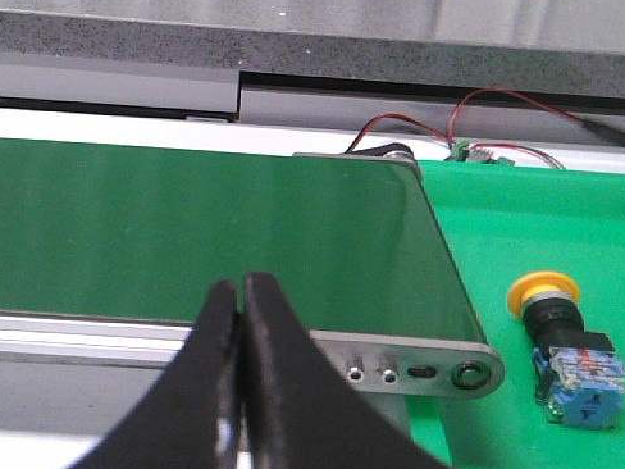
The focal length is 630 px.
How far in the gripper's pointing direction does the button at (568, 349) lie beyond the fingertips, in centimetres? 14.4 cm ahead.
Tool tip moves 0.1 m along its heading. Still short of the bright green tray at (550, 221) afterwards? Yes
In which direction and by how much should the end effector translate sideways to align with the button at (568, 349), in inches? Something like 6.0 in right.
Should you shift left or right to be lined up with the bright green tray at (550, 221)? Right.
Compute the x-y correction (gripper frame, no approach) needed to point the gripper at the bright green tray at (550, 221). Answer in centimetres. Move 21.1 cm right and 12.2 cm down.
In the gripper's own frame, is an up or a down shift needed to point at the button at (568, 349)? Move the gripper down.
